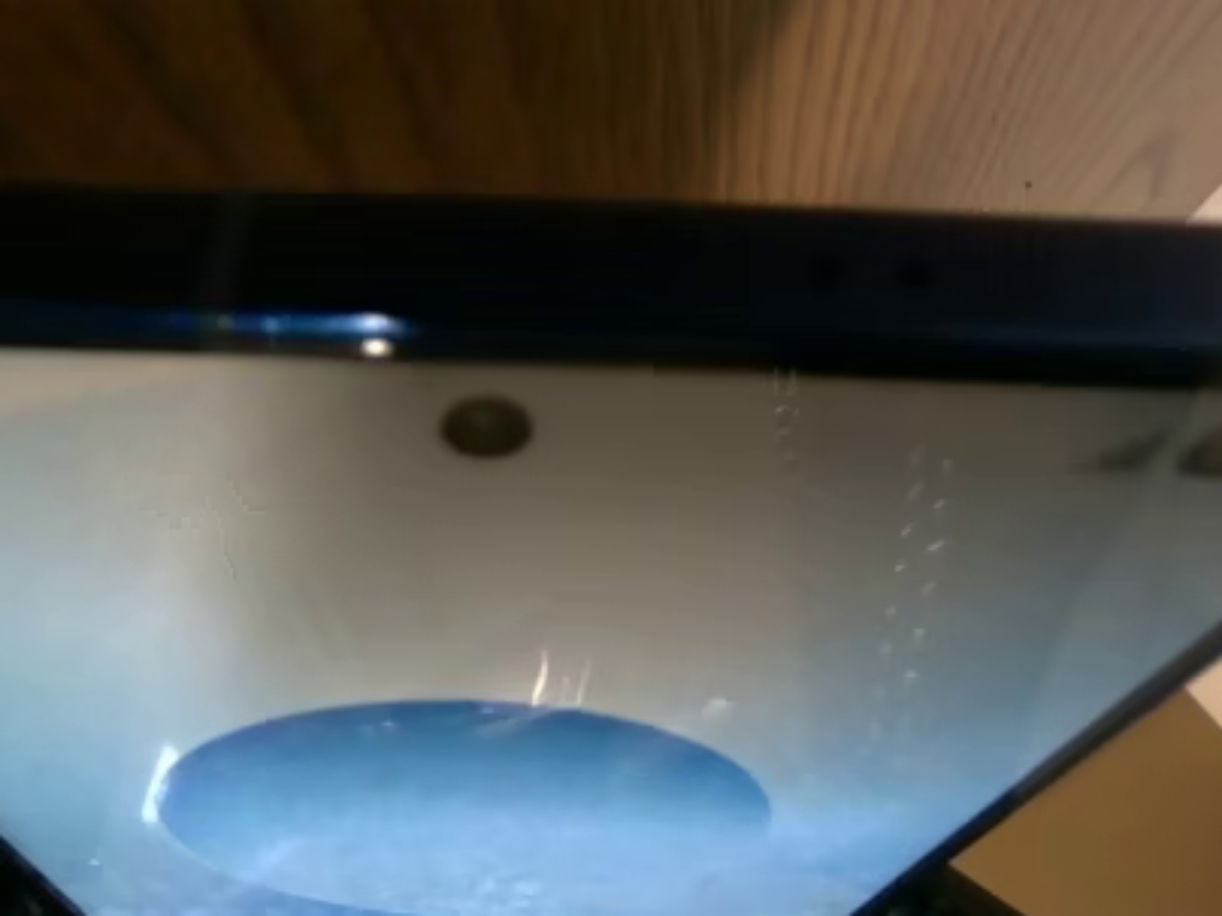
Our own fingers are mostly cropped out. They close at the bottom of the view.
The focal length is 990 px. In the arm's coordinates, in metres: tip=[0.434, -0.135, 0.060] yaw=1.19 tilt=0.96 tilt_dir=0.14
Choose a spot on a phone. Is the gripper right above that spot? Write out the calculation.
Phone: at (470, 624)
Where the gripper would land: (458, 892)
Offset right in the image ≈ 0.010 m
Offset up in the image ≈ 0.047 m
Image right, in the arm's axes = (cos(yaw), sin(yaw)) = (cos(1.19), sin(1.19)) = (0.372, 0.928)
Image up, in the arm's axes = (-sin(yaw), cos(yaw)) = (-0.928, 0.372)
Move = offset right × image right + offset up × image up = 0.010 × (0.372, 0.928) + 0.047 × (-0.928, 0.372) = (-0.040, 0.027) m
Target = tip + move = (0.434, -0.135) + (-0.040, 0.027) = (0.394, -0.108) m
Distance to move = √((-0.040)² + 0.027²) = 0.048 m
Lined up (within 0.02 m)? 0.048 ≥ 0.02, so no
